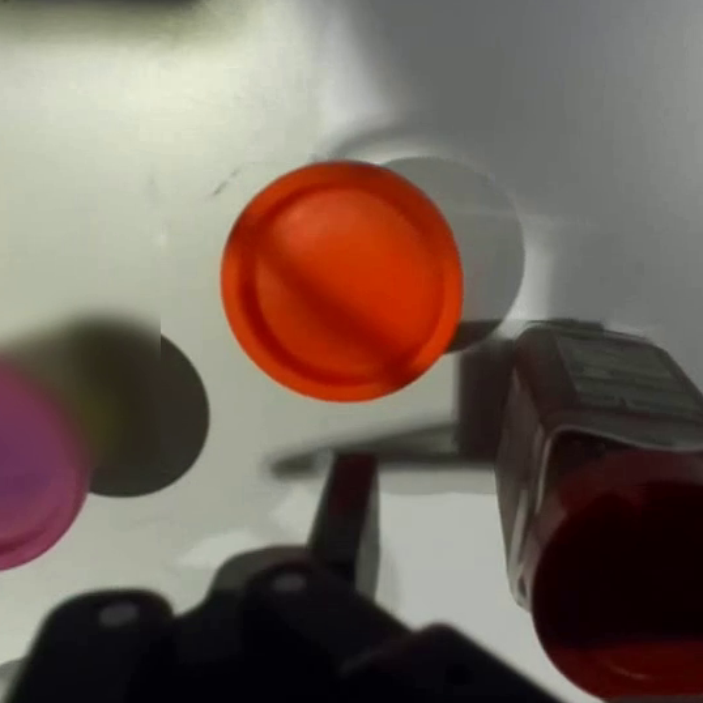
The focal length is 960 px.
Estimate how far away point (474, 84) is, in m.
0.24
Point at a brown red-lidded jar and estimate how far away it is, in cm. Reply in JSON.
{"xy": [642, 548], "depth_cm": 16.2}
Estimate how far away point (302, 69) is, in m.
0.24
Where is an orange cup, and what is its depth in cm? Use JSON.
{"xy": [340, 260], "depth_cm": 20.2}
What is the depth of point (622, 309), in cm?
25.9
